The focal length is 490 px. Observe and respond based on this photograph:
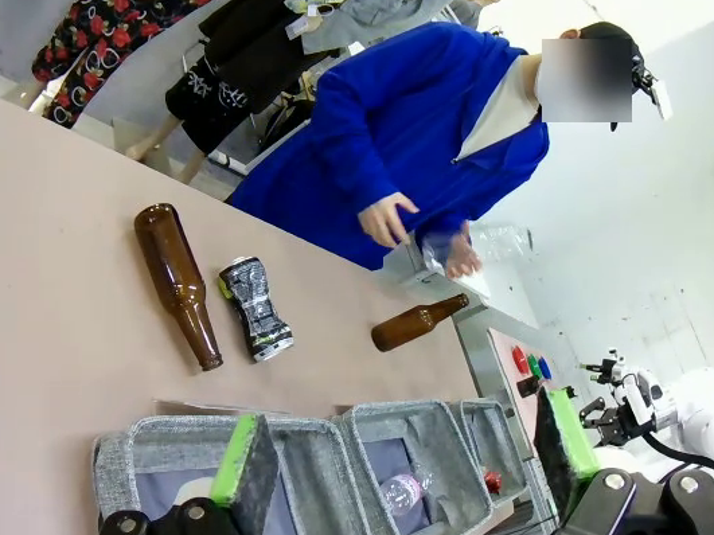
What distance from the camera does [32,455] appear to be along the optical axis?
0.319 meters

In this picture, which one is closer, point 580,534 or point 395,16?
point 580,534

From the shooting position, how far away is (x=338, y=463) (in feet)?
1.767

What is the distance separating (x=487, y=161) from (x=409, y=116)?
0.192 meters

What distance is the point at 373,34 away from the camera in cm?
141.4

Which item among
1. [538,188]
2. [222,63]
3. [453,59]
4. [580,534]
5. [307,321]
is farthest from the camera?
[538,188]

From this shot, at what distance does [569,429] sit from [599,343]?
3.244 meters

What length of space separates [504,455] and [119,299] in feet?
2.989

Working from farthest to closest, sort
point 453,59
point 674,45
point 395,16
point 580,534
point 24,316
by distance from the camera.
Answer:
point 674,45, point 395,16, point 453,59, point 24,316, point 580,534

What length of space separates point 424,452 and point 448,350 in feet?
1.432

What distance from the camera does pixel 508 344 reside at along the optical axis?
2157mm

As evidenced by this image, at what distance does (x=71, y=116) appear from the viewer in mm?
1235

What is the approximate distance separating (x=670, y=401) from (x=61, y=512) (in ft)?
3.199

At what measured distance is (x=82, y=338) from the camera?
418mm

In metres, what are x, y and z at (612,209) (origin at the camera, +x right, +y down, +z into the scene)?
(1.686, -0.401, 2.916)

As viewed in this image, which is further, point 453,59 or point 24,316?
point 453,59

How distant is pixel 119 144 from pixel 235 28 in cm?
69.0

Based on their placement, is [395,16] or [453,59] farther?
[395,16]

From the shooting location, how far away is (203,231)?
648 mm

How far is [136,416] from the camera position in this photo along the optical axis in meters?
0.429

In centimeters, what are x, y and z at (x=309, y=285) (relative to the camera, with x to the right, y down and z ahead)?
(-7.9, 3.0, 81.2)

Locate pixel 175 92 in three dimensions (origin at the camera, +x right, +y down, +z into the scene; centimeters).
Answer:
(-68.9, -66.3, 168.1)

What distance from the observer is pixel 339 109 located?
2.873 ft
